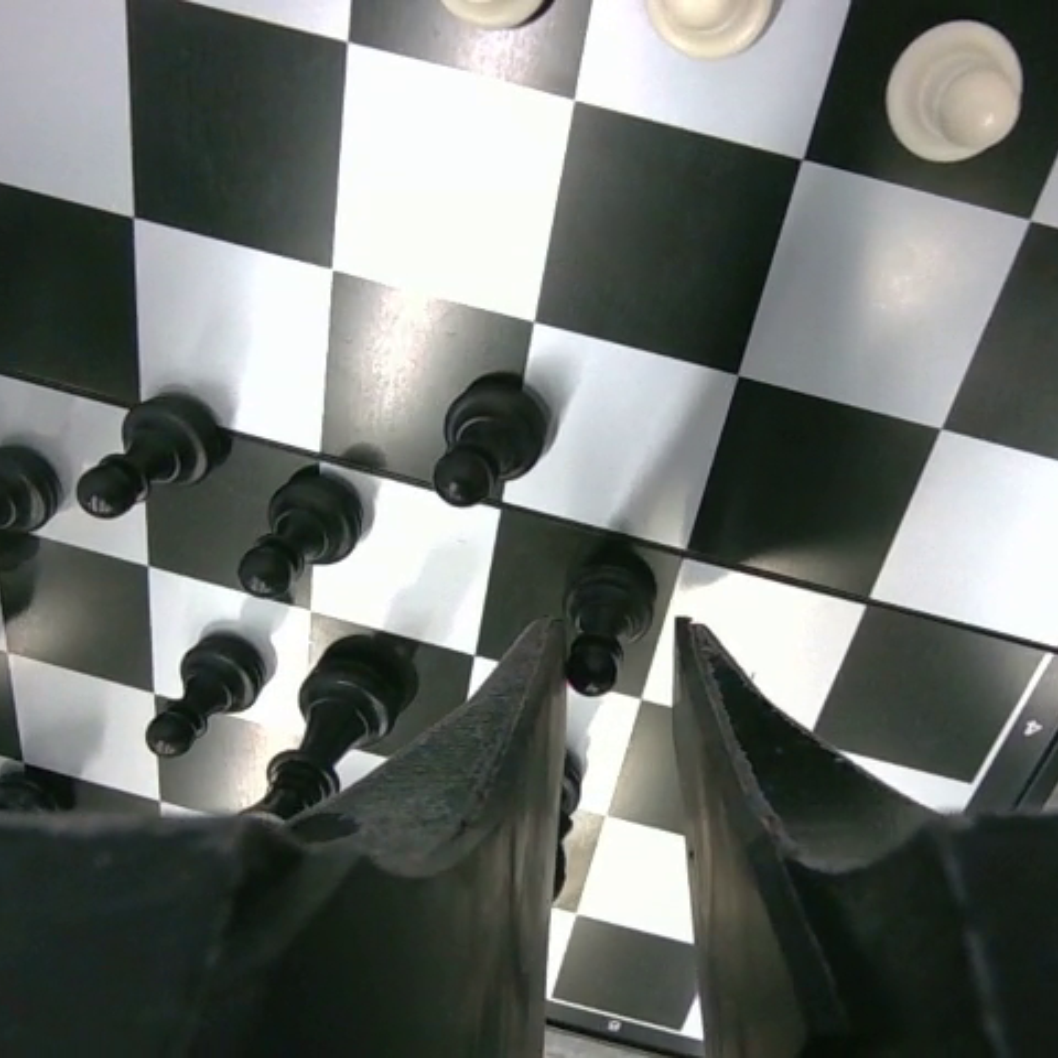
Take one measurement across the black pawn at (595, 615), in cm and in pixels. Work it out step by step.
Real size ≈ 1.4 cm
Opposite edges: (564, 600), (639, 637)
Apparent size = √((639 − 564)² + (637 − 600)²) = 84 px
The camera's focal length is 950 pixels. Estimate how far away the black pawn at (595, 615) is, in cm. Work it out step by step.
Distance from the camera = focal length × real size ÷ apparent size = 950 × 1.4 ÷ 84 = 15.8 cm
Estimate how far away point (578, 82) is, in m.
0.126
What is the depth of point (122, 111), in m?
0.136
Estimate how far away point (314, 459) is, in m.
0.160
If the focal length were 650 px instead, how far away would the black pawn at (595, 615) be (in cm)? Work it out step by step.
Distance from the camera = focal length × real size ÷ apparent size = 650 × 1.4 ÷ 84 = 10.8 cm
